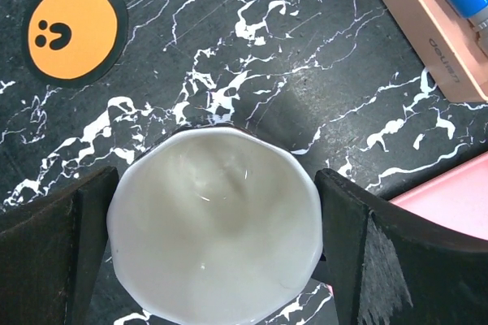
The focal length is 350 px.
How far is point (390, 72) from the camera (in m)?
0.240
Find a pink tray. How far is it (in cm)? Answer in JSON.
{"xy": [478, 199], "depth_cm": 23.4}
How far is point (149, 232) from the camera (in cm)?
13.6
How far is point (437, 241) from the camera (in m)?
0.070
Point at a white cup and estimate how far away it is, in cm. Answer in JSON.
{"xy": [215, 218], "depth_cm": 15.3}
